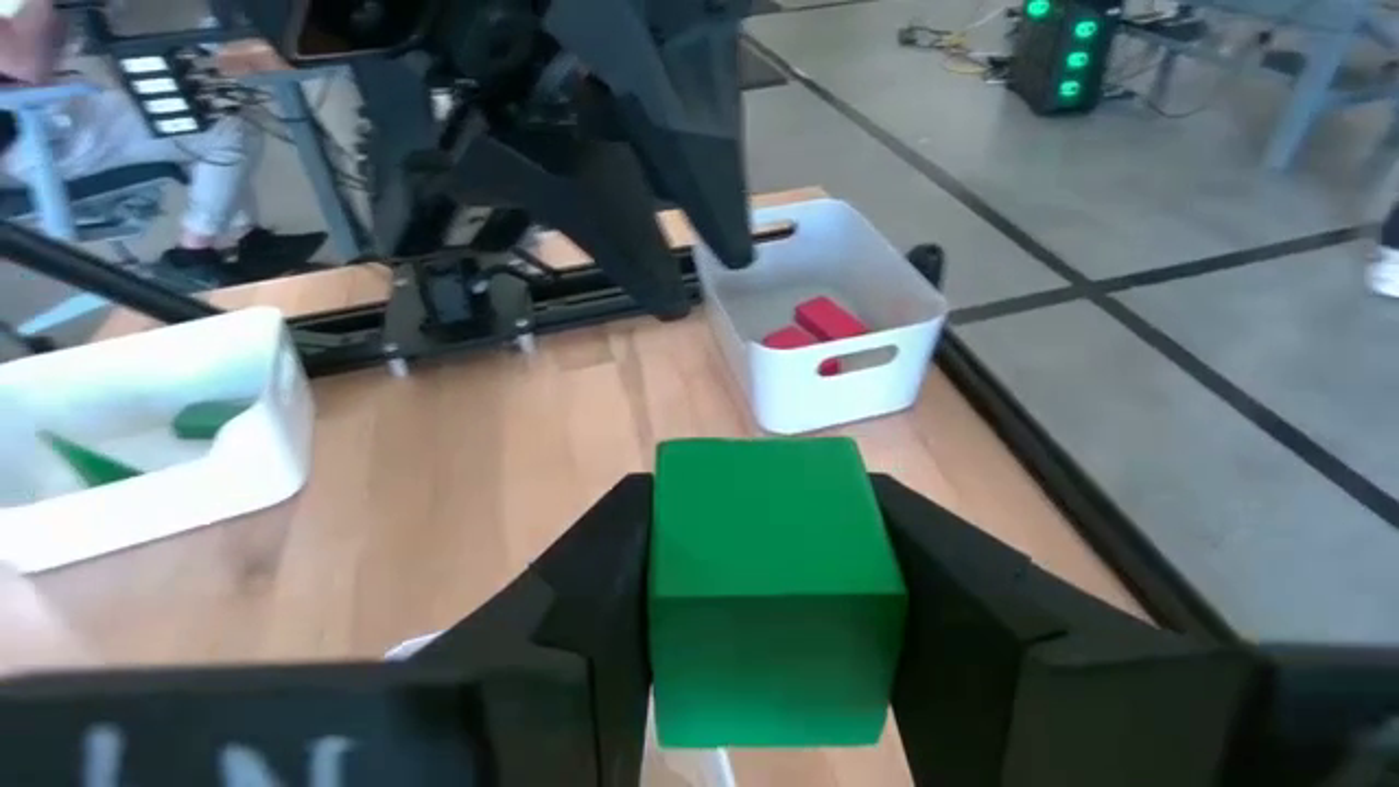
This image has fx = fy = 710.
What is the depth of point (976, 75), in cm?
343.0
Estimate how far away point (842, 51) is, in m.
3.872
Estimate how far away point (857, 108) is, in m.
3.186
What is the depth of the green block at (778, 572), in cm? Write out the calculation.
Real size ≈ 4.1 cm
Edge pixels: (778, 440), (778, 746)
Size in the image = 746 − 440 = 306 px
Depth = focal length × real size ÷ size in the image = 710 × 4.1 ÷ 306 = 9.5 cm
